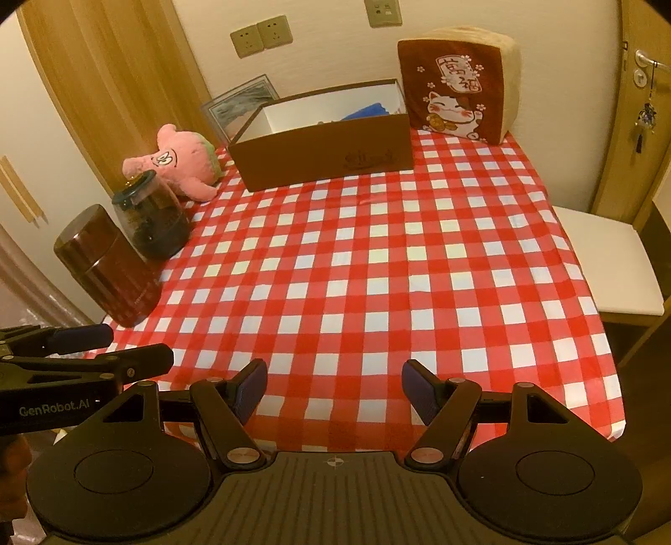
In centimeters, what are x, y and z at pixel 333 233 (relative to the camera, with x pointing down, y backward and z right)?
(-8.8, -48.4, -0.2)

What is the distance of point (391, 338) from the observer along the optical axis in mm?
344

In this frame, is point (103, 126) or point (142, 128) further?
point (142, 128)

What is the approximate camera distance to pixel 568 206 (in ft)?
2.957

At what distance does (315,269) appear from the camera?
442mm

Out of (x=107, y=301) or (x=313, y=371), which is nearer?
(x=313, y=371)

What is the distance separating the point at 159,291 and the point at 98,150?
32.8 cm

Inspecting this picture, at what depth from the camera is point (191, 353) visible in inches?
15.47

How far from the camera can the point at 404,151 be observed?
0.514 meters

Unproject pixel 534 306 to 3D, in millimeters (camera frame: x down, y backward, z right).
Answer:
(19, -319, 238)

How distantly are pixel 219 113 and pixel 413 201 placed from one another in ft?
1.851

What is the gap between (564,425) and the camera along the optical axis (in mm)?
58

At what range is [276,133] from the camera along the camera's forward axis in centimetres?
50.6

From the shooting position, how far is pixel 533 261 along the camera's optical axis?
35.9cm

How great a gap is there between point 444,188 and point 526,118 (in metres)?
0.555

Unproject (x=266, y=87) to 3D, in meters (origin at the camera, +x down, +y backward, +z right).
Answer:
(-0.566, -0.731, -0.193)

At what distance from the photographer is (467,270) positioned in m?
0.379

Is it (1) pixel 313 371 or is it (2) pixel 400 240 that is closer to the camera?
(1) pixel 313 371

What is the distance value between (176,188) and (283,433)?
56.8 centimetres

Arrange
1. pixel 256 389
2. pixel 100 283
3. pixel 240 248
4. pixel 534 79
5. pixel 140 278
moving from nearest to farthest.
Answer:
1. pixel 256 389
2. pixel 100 283
3. pixel 140 278
4. pixel 240 248
5. pixel 534 79

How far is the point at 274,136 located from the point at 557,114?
0.837 meters

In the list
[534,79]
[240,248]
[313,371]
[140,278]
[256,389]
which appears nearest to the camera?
[256,389]

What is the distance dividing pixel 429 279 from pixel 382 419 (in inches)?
7.34
